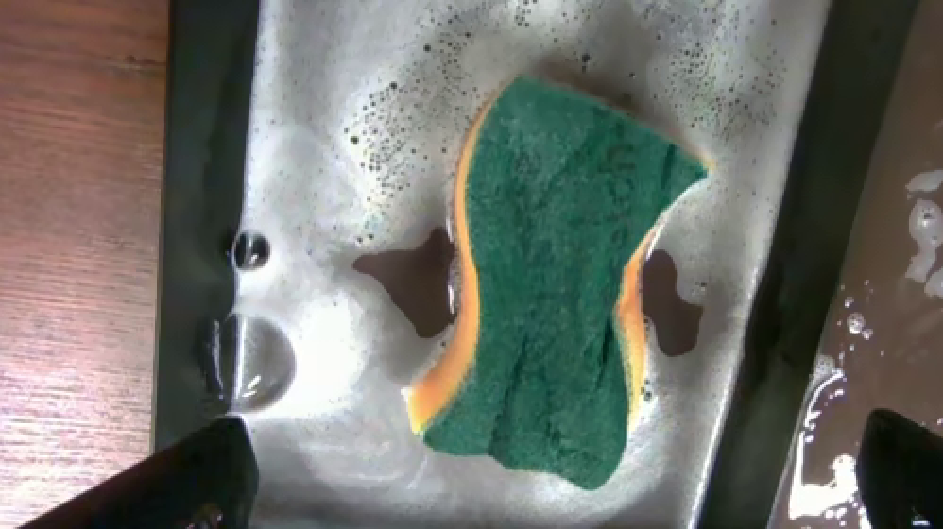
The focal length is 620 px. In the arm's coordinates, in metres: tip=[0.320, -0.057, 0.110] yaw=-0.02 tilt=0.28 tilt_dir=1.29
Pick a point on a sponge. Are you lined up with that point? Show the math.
Sponge: at (550, 276)
Where the gripper would land: (536, 299)
Error right in the image: about 0.004 m
Error up in the image: about 0.006 m
Image right, in the arm's axes = (cos(yaw), sin(yaw)) = (cos(-0.02), sin(-0.02)) = (1.000, -0.020)
Image up, in the arm's axes = (-sin(yaw), cos(yaw)) = (0.020, 1.000)
Move = error right * image right + error up * image up = 0.004 * (1.000, -0.020) + 0.006 * (0.020, 1.000) = (0.004, 0.006) m
New position = tip + move = (0.320, -0.057) + (0.004, 0.006) = (0.324, -0.051) m
Length of the move = sqrt(0.004^2 + 0.006^2) = 0.007 m
Lined up (within 0.02 m)? 0.007 < 0.02, so yes
